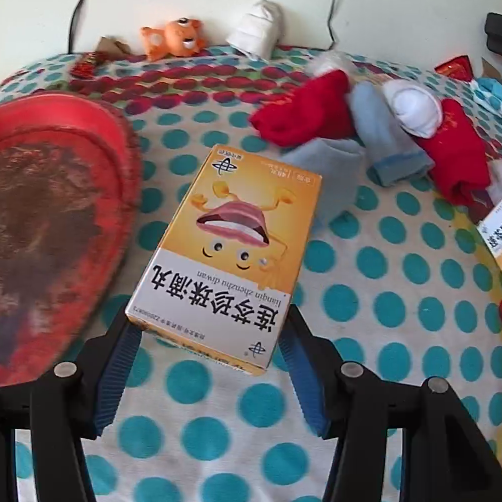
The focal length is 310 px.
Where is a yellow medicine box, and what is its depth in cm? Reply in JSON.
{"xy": [227, 252], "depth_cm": 11.0}
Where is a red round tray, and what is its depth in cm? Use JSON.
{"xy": [112, 122], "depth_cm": 23.0}
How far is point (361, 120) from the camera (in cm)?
22.2
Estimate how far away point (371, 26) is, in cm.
33.7
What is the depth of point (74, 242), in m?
0.205
